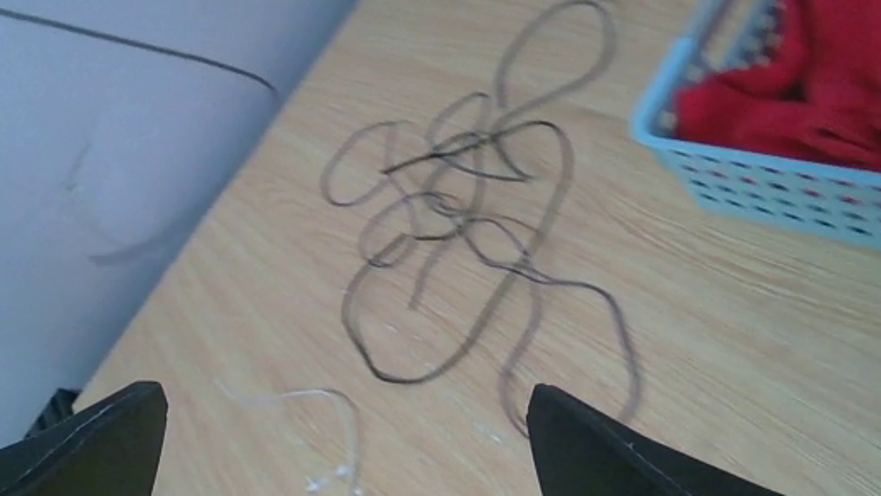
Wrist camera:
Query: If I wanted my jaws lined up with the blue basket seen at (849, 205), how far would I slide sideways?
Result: Right 230 millimeters
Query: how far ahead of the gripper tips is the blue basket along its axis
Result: Approximately 135 millimeters
